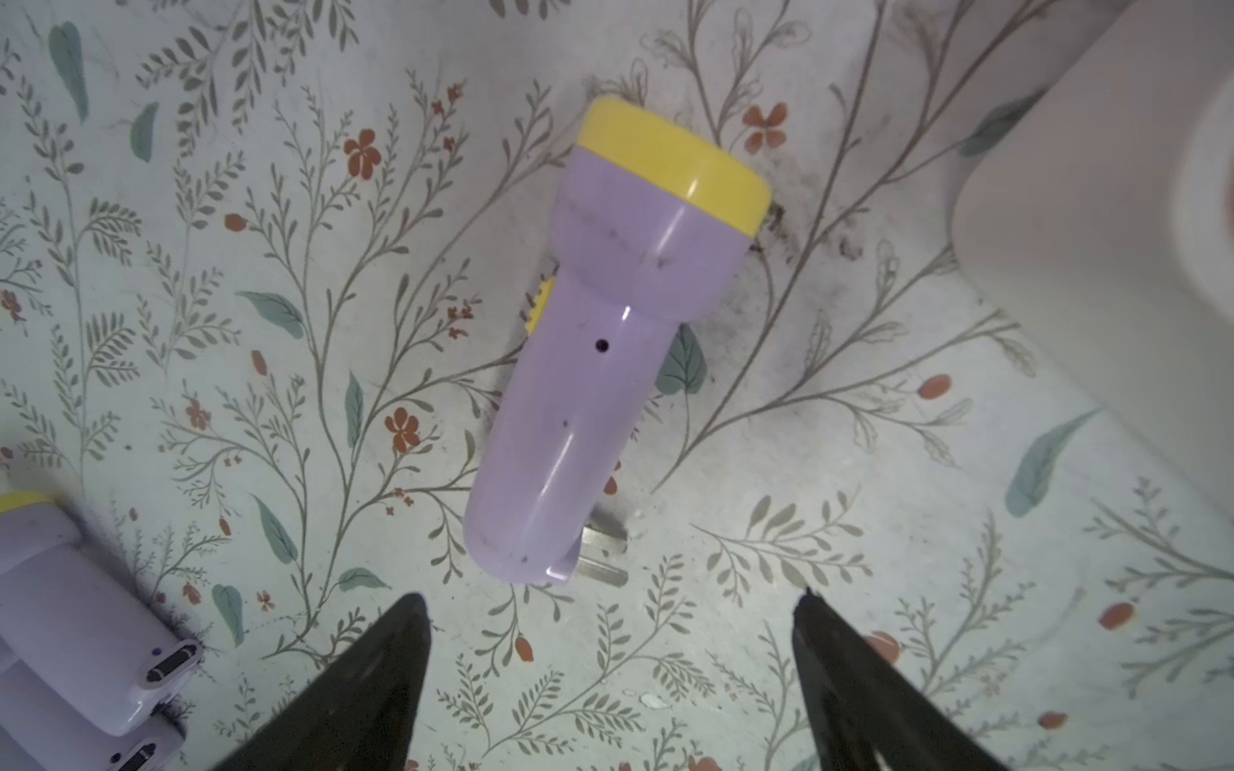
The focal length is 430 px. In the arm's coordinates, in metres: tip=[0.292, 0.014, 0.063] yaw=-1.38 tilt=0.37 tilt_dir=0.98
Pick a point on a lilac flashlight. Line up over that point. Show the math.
Lilac flashlight: pixel (662, 204)
Where the gripper would land: (657, 506)
Error right in the picture ≈ 0.008 m
Error up in the picture ≈ 0.082 m
Picture right, in the arm's axes = (cos(yaw), sin(yaw)) = (cos(-1.38), sin(-1.38)) = (0.190, -0.982)
Picture up, in the arm's axes = (-sin(yaw), cos(yaw)) = (0.982, 0.190)
Move = error right × picture right + error up × picture up = 0.008 × (0.190, -0.982) + 0.082 × (0.982, 0.190) = (0.082, 0.008) m
Goal = tip + move = (0.292, 0.014) + (0.082, 0.008) = (0.374, 0.022) m
Length of the move = √(0.082² + 0.008²) = 0.082 m
Lined up to begin with (within 0.02 m)? 0.082 ≥ 0.02, so no
